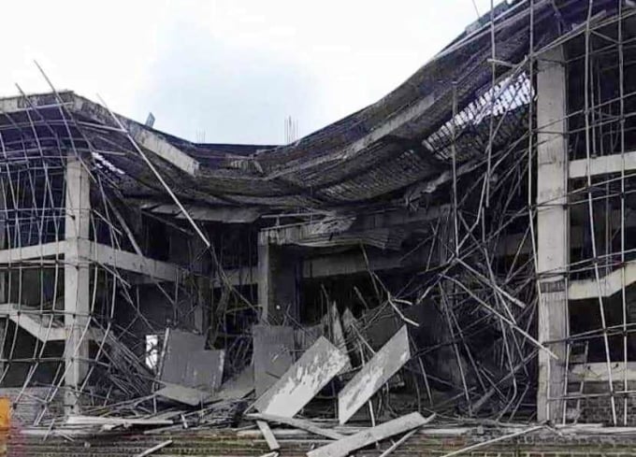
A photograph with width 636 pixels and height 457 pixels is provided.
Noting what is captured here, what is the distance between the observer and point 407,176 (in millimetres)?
14344

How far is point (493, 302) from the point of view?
13.1 m

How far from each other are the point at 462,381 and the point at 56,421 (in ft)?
20.0

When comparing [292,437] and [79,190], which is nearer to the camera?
[292,437]

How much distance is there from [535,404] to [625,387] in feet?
5.51

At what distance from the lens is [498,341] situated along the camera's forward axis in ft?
44.6

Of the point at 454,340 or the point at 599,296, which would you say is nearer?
the point at 599,296

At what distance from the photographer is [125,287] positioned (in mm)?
16766

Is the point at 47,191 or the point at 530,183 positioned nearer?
the point at 530,183

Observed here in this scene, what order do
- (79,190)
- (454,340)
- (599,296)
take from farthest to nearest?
(79,190), (454,340), (599,296)

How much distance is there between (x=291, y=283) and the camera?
17.7 meters

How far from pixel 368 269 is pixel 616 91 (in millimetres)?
5514

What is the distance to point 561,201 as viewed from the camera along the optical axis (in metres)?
11.8

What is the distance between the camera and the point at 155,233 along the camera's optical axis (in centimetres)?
1895

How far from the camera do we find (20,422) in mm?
15016

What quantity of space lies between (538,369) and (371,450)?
108 inches

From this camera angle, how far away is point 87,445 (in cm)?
1290

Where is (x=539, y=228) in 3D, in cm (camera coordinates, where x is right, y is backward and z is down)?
(288, -1201, 0)

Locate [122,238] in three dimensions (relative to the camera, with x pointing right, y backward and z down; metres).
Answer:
(-3.75, -17.66, 0.20)

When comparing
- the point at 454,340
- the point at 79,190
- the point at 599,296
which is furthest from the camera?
the point at 79,190

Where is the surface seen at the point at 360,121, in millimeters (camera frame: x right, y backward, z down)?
(621, -13453, -1569)

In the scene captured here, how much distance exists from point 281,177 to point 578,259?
15.2 ft

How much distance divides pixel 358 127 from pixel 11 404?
292 inches
